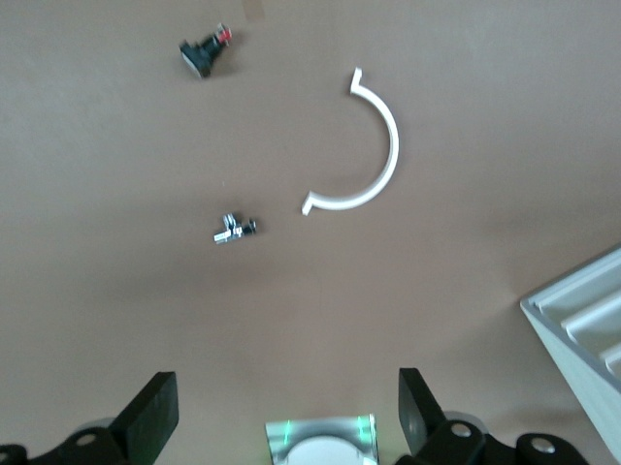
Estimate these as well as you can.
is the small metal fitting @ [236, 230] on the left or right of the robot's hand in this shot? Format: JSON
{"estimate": "left"}
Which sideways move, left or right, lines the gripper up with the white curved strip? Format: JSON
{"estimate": "right"}
